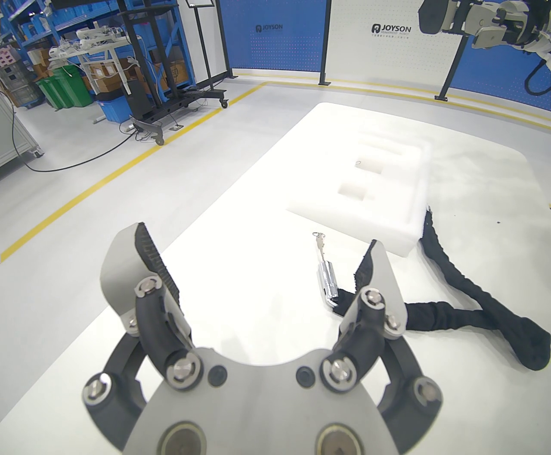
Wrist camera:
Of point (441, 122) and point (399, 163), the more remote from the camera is point (441, 122).
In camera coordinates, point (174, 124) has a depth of 2.13 m.
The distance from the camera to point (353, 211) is 0.30 m.
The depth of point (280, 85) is 2.81 m.
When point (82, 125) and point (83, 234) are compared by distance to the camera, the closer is point (83, 234).
